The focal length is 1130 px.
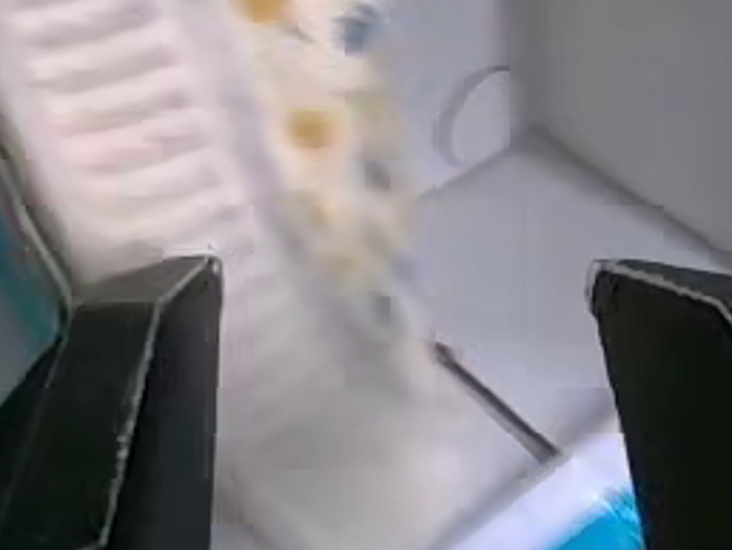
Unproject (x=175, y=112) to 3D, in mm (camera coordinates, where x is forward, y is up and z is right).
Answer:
(110, 16, -19)

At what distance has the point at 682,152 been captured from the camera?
202 millimetres

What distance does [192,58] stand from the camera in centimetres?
10.5

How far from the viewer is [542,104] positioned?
0.742 ft

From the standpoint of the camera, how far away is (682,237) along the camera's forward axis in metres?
0.218

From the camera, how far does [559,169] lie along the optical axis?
22.9 centimetres

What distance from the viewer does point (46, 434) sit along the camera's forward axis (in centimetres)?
7.2

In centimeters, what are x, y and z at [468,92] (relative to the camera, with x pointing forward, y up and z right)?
(22.3, 3.6, 2.0)

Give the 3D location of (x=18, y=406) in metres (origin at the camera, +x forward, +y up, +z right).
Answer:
(0.075, -0.009, -0.023)

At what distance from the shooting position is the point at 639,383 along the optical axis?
0.339 feet

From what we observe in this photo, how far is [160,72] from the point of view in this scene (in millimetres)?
103

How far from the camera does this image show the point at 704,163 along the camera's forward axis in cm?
19.8
